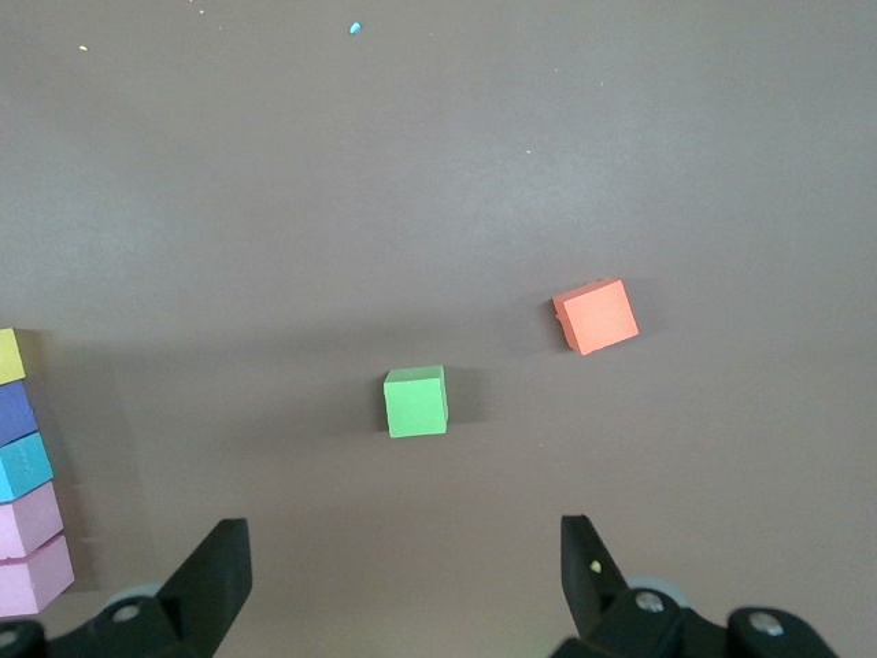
**Could you tell me whether the orange block located at x=595, y=314 would fit into a gap 10 centimetres wide? Answer in JSON.**
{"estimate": true}

**What is the distance between the camera and the green cube, in cm? Answer in JSON.**
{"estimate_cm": 54.9}

**I want to know how far the yellow block located at x=10, y=357 is from the camera. In cm, please. Answer in JSON.**
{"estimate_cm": 60.2}

